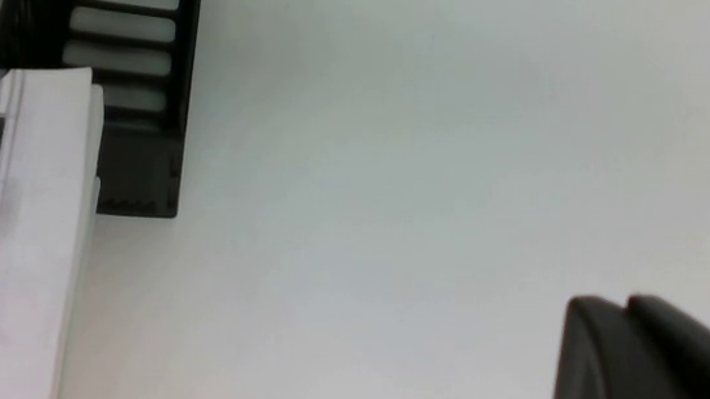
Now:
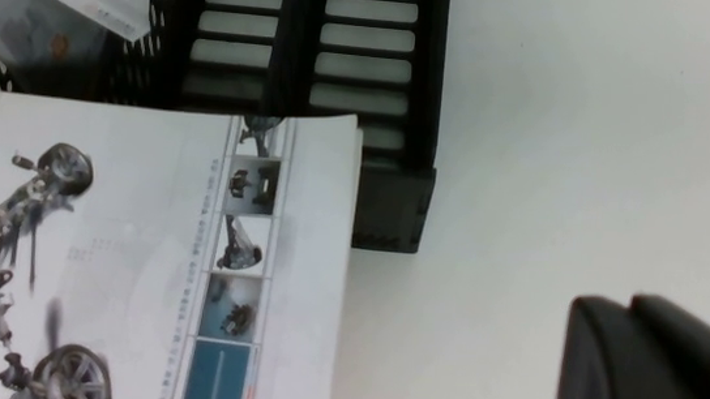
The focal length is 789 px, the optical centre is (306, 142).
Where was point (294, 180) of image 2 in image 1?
[20, 139]
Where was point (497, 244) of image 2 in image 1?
[258, 205]
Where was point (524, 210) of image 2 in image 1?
[284, 171]
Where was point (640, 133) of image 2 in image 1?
[393, 95]
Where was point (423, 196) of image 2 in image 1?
[174, 156]
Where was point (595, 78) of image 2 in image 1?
[355, 42]
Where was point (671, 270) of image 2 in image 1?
[417, 224]
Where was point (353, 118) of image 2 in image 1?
[87, 71]
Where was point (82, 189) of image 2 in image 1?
out of view
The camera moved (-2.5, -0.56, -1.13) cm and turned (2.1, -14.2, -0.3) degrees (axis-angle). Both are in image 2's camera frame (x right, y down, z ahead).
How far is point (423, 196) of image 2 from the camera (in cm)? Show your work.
Same point in image 1: (174, 156)
Lens distortion: small
Corrected for the turn = (174, 156) rotated by (-2.1, 14.2, 0.3) degrees = (371, 185)
Shift in x = 371 - 423 = -52 px
Pixels from centre = 371 - 306 = 65 px
Depth = (focal length * move right - pixels from centre * move ahead) / shift = (789 * (-2.5) - 65 * (-1.13)) / (-52) = (-1972.5 - (-73.45)) / (-52) = -1899.05 / (-52) = 36.5 cm
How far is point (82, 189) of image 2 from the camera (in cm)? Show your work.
Same point in image 1: out of view, so can't triangulate
Estimated depth: about 33.1 cm
